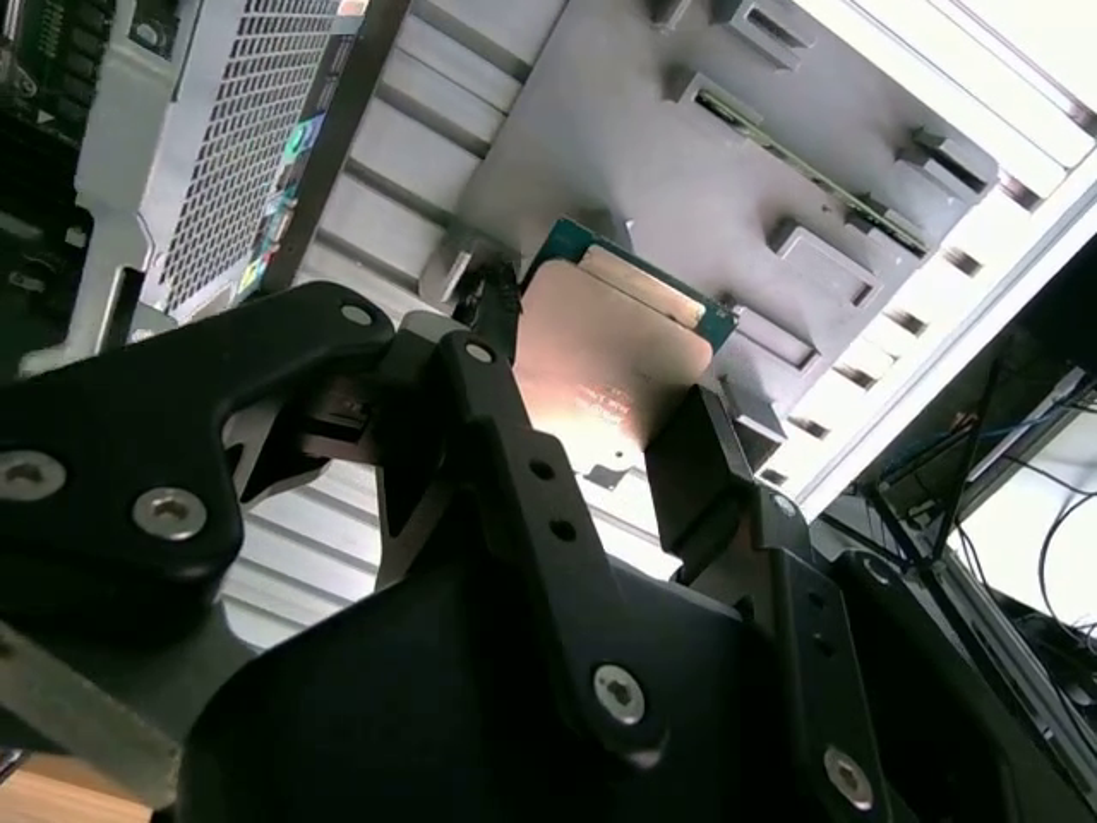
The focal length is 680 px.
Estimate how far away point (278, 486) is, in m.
0.106
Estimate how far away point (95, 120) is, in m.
0.163
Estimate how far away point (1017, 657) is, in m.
1.112
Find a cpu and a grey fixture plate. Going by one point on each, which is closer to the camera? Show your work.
Cpu: at (621, 354), depth ≈ 15.0 cm
Grey fixture plate: at (617, 102), depth ≈ 31.2 cm
Compare the depths: 15.0 < 31.2
Answer: cpu
